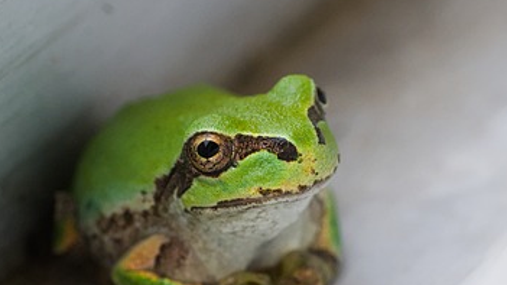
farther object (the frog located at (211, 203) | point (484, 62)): point (484, 62)
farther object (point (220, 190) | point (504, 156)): point (504, 156)
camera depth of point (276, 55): 213 mm
